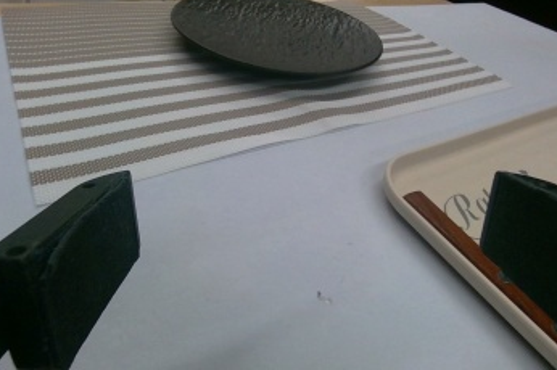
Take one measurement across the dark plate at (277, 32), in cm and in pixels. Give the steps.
Real size ≈ 20.2 cm
Edges: (171, 15), (382, 50)
Size in pixels = √((382 - 171)² + (50 - 15)²) = 214 px
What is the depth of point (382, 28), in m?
0.458
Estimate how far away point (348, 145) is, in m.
0.249
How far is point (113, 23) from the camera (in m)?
0.348
